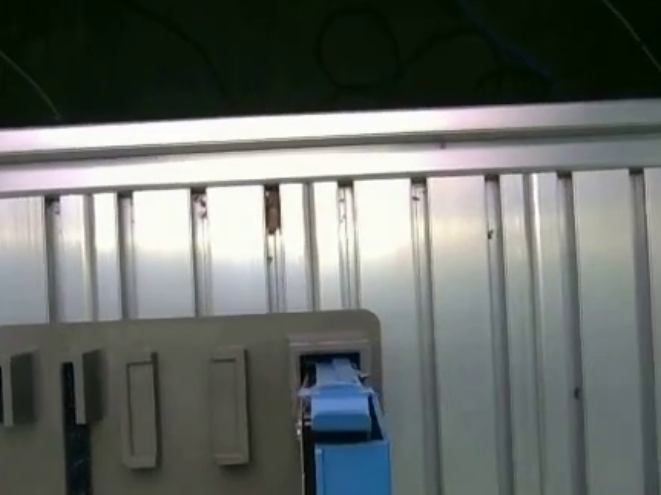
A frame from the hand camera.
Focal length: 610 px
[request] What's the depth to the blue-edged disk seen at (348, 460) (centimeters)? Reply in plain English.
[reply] 16.4 cm.
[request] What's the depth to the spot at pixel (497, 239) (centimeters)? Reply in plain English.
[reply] 33.6 cm.
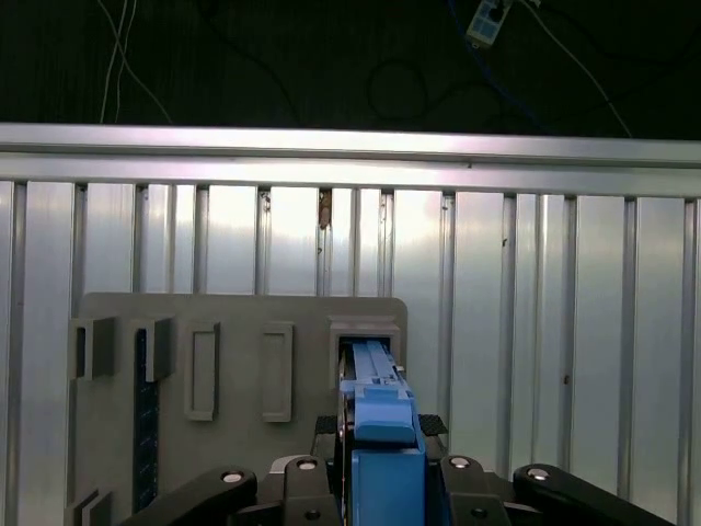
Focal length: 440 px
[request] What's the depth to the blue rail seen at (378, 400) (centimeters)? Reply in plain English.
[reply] 13.8 cm.
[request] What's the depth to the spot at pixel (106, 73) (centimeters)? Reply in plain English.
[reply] 110.7 cm.
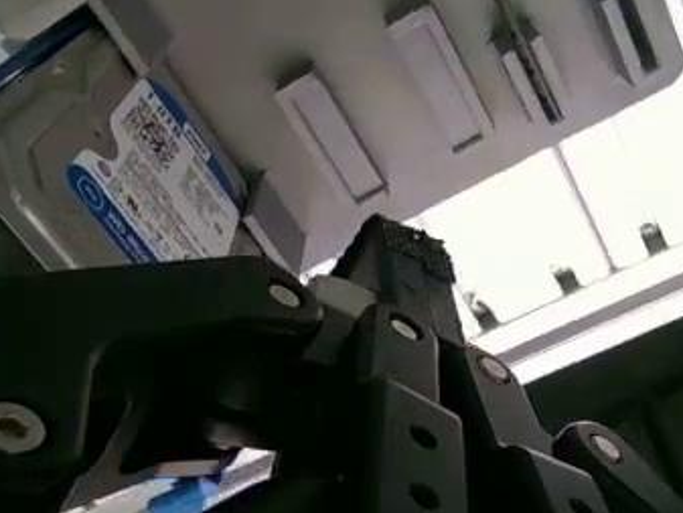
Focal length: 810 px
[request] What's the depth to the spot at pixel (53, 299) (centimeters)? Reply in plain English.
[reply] 9.0 cm.
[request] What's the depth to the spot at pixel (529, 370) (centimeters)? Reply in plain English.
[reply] 37.6 cm.
